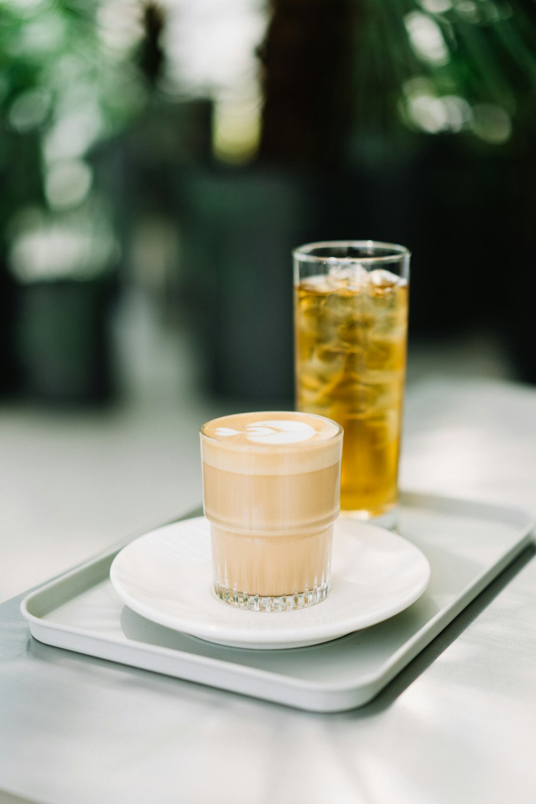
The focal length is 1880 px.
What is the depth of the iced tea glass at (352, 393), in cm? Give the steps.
Opposite edges: (352, 240), (352, 514)
Actual span: about 16.6 cm
Span in the image = 514 - 240 = 274 px
Distance from the camera = focal length * actual span / span in the image = 1880 * 16.6 / 274 = 113.9 cm
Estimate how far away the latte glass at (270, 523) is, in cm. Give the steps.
Opposite edges: (273, 411), (273, 611)
Actual span: about 10.6 cm
Span in the image = 611 - 411 = 200 px
Distance from the camera = focal length * actual span / span in the image = 1880 * 10.6 / 200 = 99.6 cm
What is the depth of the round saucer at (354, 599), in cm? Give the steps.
Opposite edges: (109, 577), (429, 581)
Actual span: about 17.0 cm
Span in the image = sqrt((429 - 109)^2 + (581 - 577)^2) = 320 px
Distance from the camera = focal length * actual span / span in the image = 1880 * 17.0 / 320 = 99.9 cm
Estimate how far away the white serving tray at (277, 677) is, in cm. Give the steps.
Opposite edges: (32, 636), (532, 539)
Actual span: about 26.1 cm
Span in the image = sqrt((532 - 32)^2 + (636 - 539)^2) = 509 px
Distance from the camera = focal length * actual span / span in the image = 1880 * 26.1 / 509 = 96.4 cm
